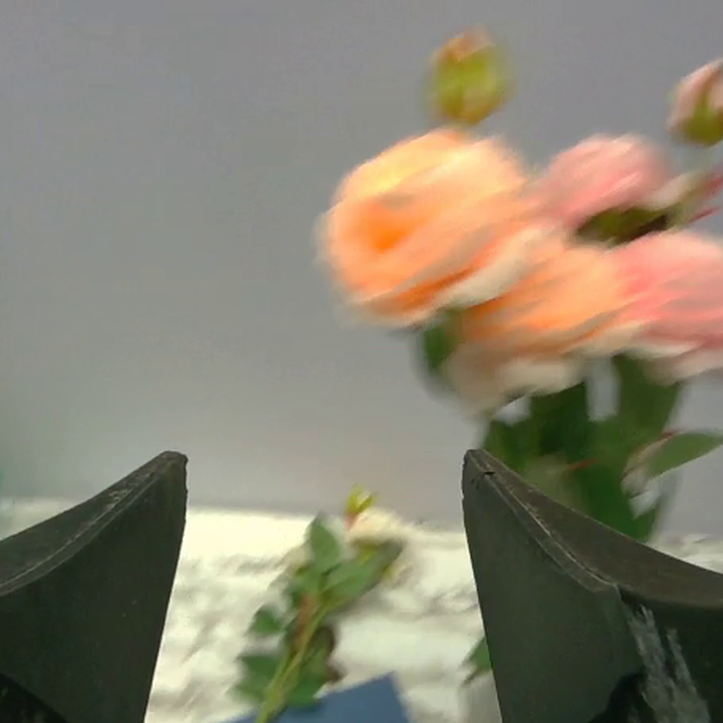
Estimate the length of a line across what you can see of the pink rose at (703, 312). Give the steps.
Physical size ≈ 5.9 cm
Edges: (685, 230), (717, 373)
Size in the image = √((717 − 685)² + (373 − 230)²) = 147 px
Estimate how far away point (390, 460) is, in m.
0.668
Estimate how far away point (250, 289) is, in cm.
59.2
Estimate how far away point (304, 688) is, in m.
0.518
